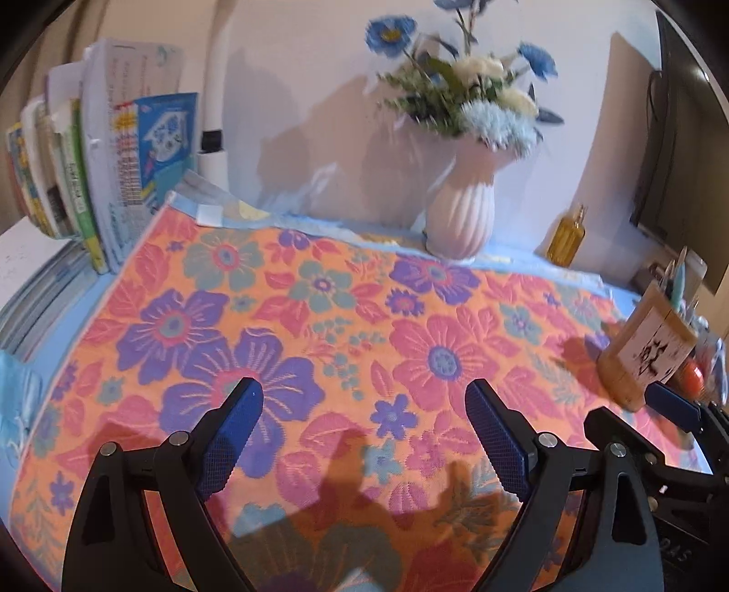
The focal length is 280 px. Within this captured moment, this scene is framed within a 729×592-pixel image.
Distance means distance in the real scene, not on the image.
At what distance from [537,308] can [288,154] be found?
41.5cm

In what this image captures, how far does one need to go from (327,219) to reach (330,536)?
1.377ft

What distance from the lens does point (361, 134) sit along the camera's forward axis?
1.170ft

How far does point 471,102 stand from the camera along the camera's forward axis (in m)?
0.24

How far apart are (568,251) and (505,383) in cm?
39.5

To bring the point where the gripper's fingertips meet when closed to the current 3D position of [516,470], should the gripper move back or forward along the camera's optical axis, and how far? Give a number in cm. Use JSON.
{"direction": "back", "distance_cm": 6.8}

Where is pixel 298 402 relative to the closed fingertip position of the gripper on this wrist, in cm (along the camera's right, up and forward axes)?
(-4.2, -3.2, 4.7)

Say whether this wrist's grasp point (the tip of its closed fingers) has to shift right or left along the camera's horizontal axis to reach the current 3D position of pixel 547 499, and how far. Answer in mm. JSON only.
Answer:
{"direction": "right", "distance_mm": 44}

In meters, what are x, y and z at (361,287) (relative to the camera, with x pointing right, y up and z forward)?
(0.000, 0.017, 0.288)

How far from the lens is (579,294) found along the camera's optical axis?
35.7 cm

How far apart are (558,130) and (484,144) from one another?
24.1 cm

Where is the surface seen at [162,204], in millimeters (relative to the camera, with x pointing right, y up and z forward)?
(-281, 141, 303)

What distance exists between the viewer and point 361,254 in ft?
1.09

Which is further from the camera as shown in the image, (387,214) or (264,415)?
(387,214)

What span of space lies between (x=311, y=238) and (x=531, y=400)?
29.7 centimetres

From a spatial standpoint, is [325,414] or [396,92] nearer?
[325,414]

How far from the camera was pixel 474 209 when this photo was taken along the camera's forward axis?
1.018ft

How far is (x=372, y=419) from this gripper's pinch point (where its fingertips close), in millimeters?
63

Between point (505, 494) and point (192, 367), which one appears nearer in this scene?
point (505, 494)

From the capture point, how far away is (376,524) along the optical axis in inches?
4.78

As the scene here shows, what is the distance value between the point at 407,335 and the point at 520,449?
18.2cm

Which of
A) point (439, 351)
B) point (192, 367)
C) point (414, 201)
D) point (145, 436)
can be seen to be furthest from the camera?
point (414, 201)

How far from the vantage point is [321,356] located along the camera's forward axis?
21.1cm

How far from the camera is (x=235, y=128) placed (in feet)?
1.11

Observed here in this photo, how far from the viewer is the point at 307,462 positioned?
0.15 meters

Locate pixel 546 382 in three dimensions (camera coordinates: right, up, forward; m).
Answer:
(0.177, -0.075, 0.218)

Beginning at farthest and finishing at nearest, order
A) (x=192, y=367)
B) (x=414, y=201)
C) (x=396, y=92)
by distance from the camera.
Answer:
(x=414, y=201), (x=396, y=92), (x=192, y=367)
